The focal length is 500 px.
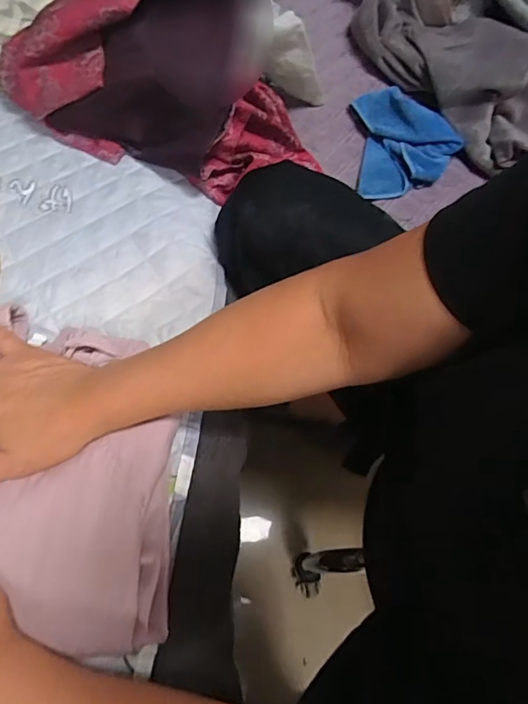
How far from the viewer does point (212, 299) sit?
0.513m

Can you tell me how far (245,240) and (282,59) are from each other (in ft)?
0.959

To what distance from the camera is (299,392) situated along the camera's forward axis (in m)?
0.401

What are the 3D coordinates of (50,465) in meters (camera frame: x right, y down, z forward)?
(-0.170, 0.088, 0.407)

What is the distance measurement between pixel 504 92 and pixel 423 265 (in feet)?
1.460

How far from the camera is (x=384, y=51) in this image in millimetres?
639

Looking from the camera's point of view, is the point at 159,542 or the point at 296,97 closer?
the point at 159,542

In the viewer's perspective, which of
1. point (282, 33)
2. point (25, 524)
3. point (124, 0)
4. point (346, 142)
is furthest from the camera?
point (346, 142)

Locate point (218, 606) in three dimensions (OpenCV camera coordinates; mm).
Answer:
(-40, 213, 454)

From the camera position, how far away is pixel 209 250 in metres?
0.540

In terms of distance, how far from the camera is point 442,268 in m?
0.300

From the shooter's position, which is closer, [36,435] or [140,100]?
[36,435]

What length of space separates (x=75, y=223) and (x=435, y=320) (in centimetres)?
40.0

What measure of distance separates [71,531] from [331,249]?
12.41 inches

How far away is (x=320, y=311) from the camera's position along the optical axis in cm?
37.2

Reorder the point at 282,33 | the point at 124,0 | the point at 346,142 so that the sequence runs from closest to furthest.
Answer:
1. the point at 124,0
2. the point at 282,33
3. the point at 346,142

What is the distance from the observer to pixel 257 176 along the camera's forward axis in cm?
50.6

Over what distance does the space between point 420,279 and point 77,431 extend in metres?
0.279

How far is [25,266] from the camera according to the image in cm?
51.0

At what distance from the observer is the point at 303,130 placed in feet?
2.192

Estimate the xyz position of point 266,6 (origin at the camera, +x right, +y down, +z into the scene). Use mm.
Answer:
(3, -428, 573)

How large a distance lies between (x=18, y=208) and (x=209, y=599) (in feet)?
1.443

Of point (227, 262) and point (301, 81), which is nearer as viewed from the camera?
point (227, 262)
